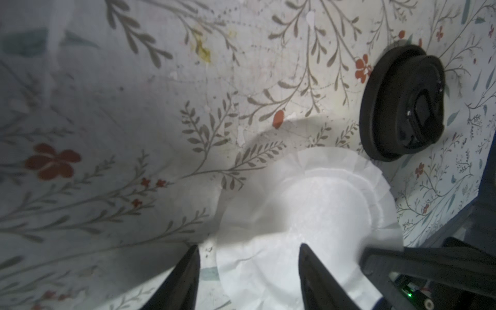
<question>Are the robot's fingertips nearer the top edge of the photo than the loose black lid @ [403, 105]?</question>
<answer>no</answer>
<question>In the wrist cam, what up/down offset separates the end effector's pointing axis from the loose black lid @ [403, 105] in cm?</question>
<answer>up by 6.2</answer>
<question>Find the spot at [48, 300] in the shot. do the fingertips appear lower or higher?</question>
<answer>higher</answer>
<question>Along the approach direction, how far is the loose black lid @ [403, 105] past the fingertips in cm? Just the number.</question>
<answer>6.4</answer>
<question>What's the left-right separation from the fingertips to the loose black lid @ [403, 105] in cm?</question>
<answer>right by 11.1</answer>
